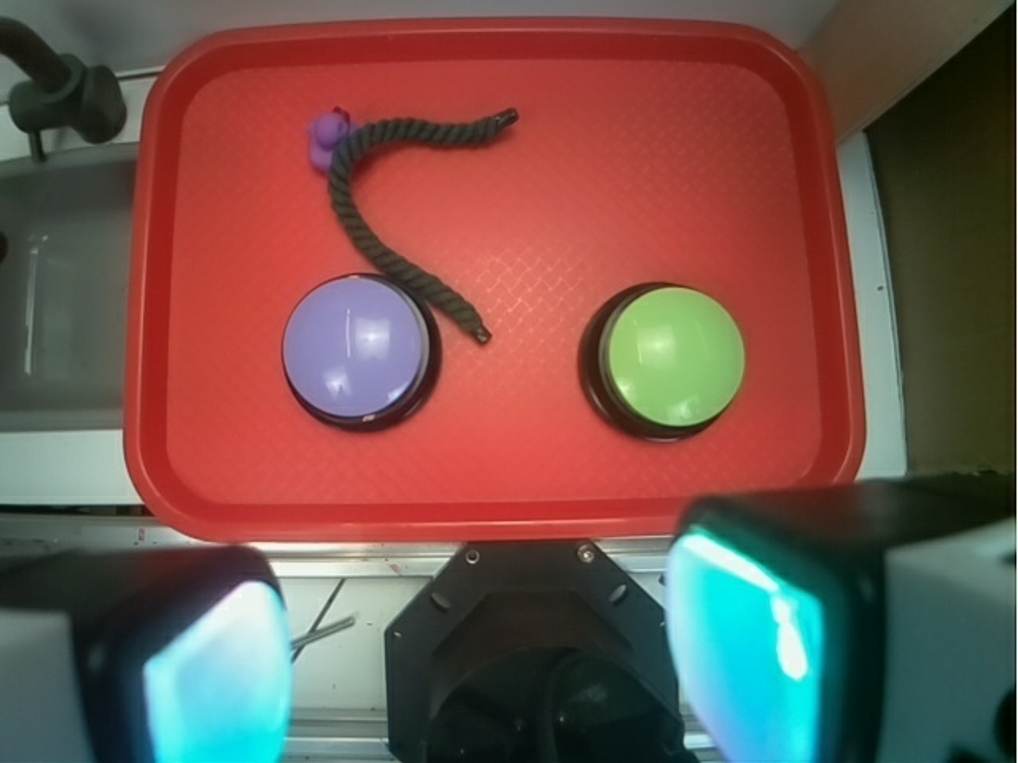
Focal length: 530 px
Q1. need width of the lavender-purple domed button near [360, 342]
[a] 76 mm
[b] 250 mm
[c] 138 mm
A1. a

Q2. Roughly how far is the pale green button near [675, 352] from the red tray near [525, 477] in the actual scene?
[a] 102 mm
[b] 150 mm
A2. a

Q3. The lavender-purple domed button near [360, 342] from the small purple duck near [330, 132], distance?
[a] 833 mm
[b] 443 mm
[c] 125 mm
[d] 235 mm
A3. c

